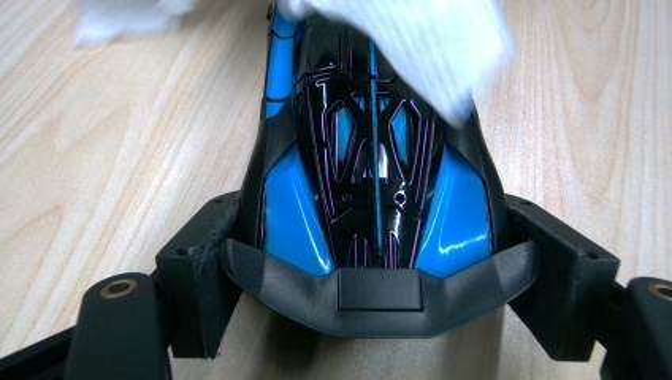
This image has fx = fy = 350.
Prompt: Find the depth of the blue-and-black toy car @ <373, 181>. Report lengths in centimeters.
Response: 7.3 cm

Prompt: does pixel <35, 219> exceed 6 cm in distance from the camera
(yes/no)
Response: yes

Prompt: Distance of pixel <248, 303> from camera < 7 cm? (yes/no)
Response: no

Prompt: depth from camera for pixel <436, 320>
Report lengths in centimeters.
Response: 6.1 cm

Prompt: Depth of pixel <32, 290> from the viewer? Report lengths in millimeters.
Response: 100 mm

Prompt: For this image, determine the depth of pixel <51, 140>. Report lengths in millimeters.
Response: 122 mm

